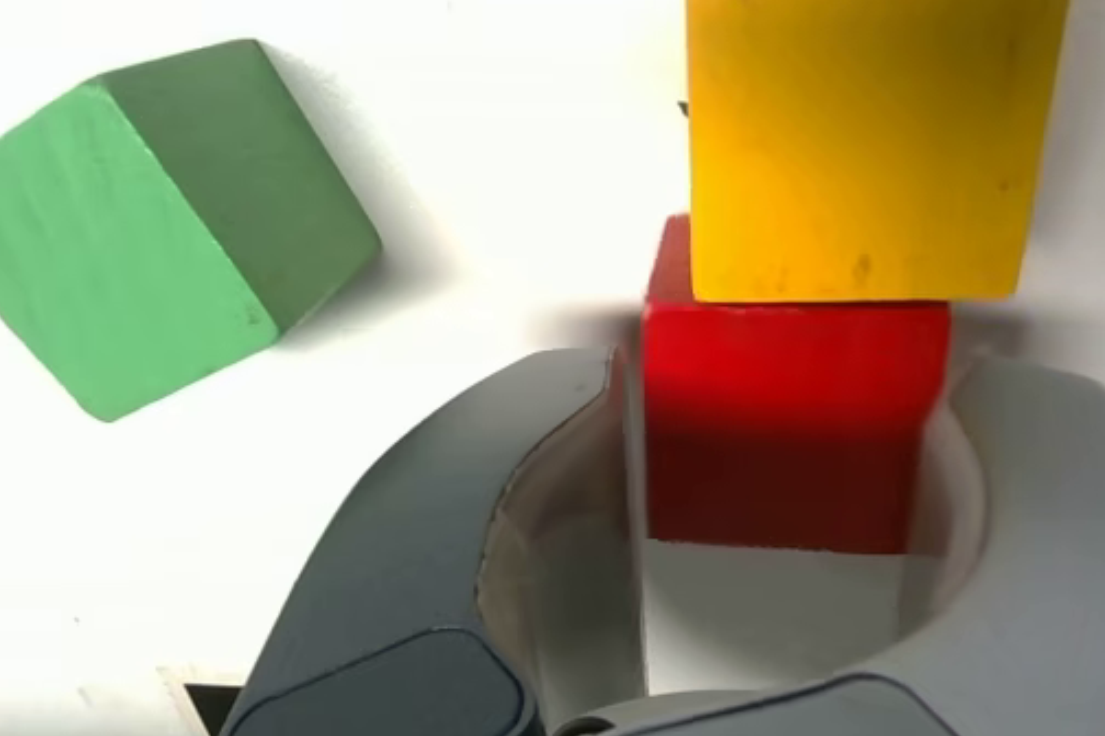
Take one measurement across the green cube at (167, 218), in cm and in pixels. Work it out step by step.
Physical span ≈ 5.5 cm
Opposite edges: (5, 323), (311, 127)
Span in pixels = √((311 - 5)² + (323 - 127)²) = 363 px
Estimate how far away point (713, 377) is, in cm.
11.3
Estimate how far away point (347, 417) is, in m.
0.176
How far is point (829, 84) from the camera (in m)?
0.095
